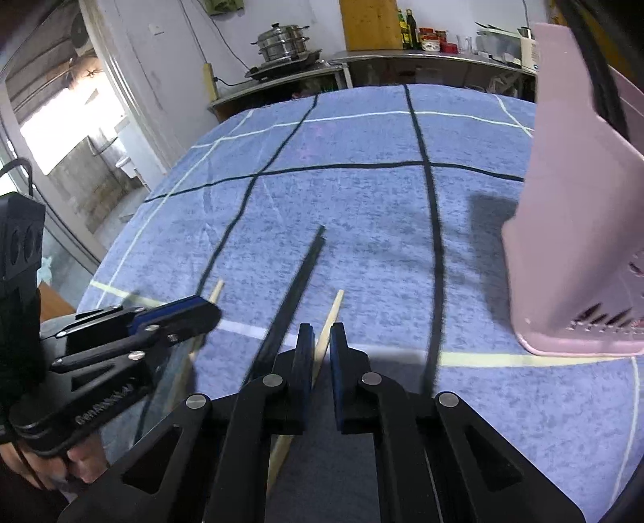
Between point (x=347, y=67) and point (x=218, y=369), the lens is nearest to point (x=218, y=369).
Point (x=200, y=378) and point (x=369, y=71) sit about 144.9 cm from each other.
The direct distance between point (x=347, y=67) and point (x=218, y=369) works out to 116.4 cm.
